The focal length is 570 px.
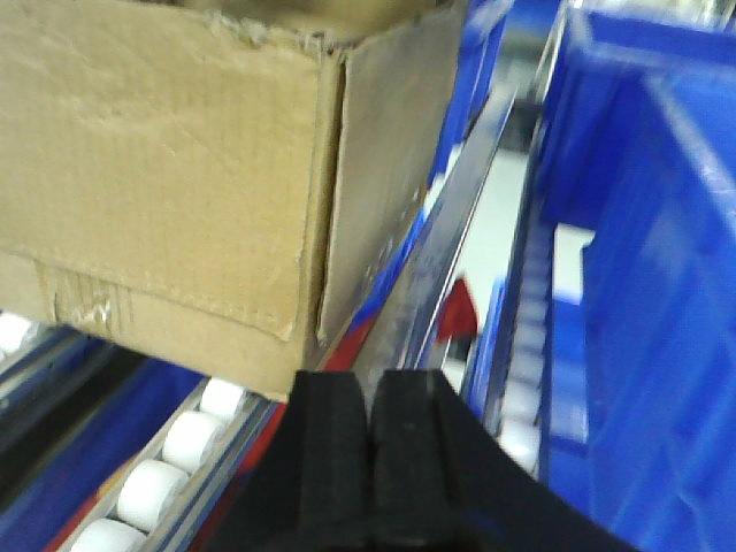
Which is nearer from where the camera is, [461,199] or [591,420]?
[591,420]

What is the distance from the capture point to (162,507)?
0.277m

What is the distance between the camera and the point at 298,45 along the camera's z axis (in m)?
0.225

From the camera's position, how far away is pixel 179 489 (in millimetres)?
290

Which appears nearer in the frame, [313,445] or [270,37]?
[313,445]

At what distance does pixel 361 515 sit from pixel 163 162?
0.235 m

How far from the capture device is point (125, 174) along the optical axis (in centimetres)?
28.2

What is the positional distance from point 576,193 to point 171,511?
0.483m

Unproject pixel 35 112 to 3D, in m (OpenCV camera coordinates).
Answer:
(-0.164, -0.072, 0.282)

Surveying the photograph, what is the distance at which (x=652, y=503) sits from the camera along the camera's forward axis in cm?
24.2

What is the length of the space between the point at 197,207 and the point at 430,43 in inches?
8.70

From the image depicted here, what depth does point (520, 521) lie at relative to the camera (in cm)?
6.8

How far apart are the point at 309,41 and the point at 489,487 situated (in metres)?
0.190

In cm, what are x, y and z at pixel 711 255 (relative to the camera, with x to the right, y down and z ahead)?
(14.9, -0.1, 24.7)

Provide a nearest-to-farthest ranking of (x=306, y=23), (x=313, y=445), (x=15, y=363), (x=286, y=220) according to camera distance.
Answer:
(x=313, y=445)
(x=286, y=220)
(x=15, y=363)
(x=306, y=23)

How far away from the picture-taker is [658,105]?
1.290ft

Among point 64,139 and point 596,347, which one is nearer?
point 64,139

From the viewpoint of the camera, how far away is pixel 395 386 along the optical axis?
0.106 meters

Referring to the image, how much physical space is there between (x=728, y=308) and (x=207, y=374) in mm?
266

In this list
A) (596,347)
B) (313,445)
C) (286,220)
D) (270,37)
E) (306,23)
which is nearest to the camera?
(313,445)

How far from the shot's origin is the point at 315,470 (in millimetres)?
82

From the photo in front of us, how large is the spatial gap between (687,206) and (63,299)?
13.92 inches

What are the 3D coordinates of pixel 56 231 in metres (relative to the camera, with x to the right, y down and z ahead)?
(-0.172, -0.014, 0.316)
